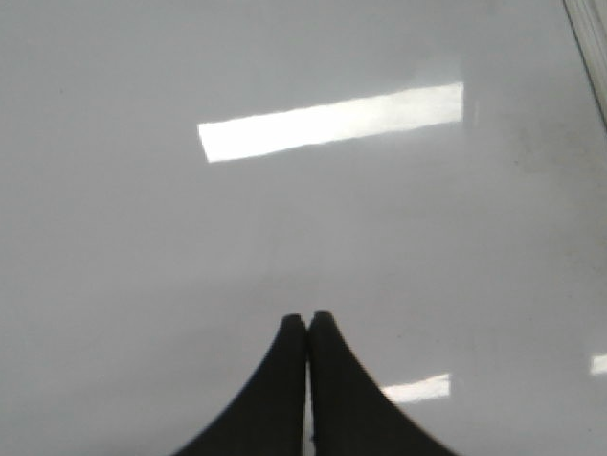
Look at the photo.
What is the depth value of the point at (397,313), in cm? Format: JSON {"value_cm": 19.0}
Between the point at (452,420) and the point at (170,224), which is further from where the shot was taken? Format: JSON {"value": "point at (170,224)"}
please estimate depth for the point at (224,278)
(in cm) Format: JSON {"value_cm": 19.4}
